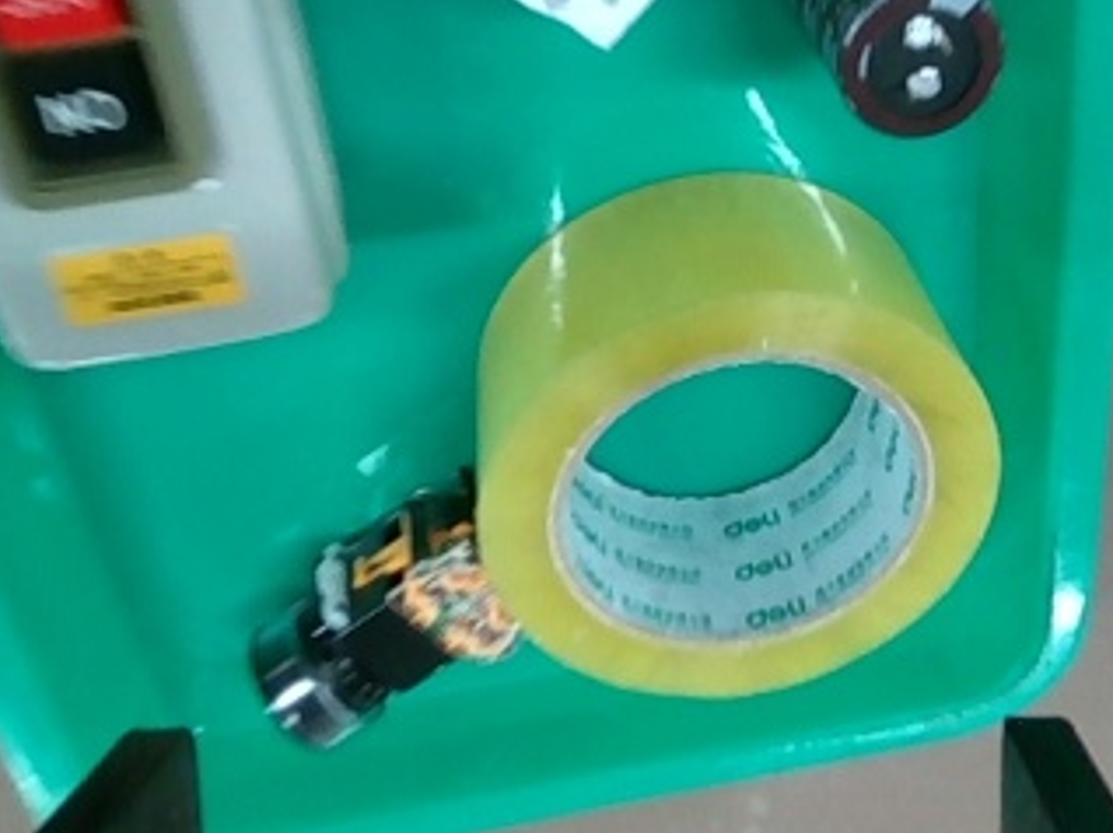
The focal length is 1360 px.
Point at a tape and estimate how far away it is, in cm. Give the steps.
Location: (708, 596)
Endpoints: (740, 176), (740, 694)
Apparent span = 694 − 176 = 518 px
Physical span ≈ 11.9 cm
Distance = focal length × physical span ÷ apparent span = 1360 × 11.9 ÷ 518 = 31.2 cm
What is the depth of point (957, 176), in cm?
30.8
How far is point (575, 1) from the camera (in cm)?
23.6
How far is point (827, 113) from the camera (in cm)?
29.5
